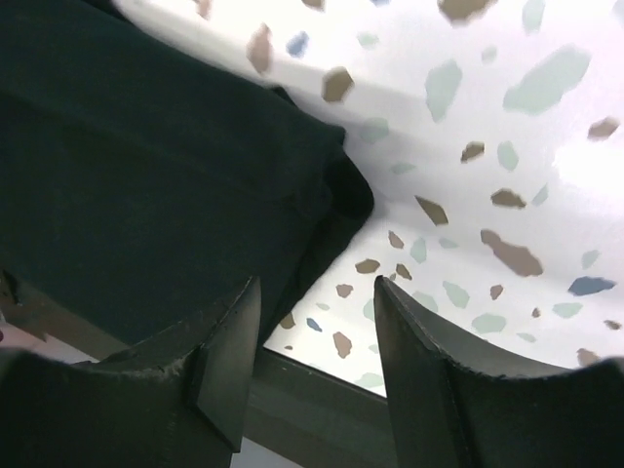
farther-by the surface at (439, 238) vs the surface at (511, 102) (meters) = 0.037
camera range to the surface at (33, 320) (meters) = 0.400
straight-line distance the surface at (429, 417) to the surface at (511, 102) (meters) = 0.119
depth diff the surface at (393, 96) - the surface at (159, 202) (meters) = -0.042
